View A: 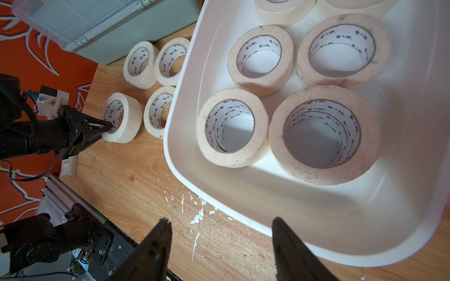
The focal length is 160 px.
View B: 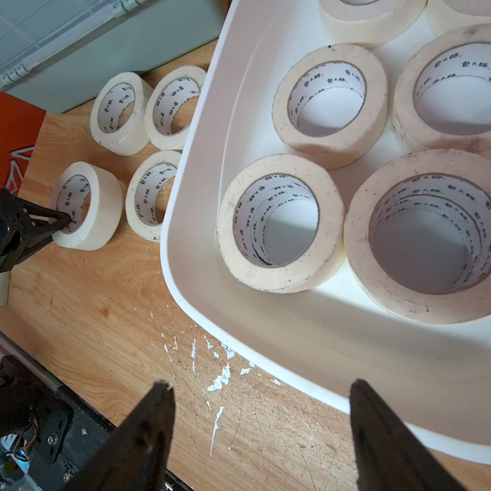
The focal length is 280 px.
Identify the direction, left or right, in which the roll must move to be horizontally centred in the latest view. Left.
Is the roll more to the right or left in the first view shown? Right.
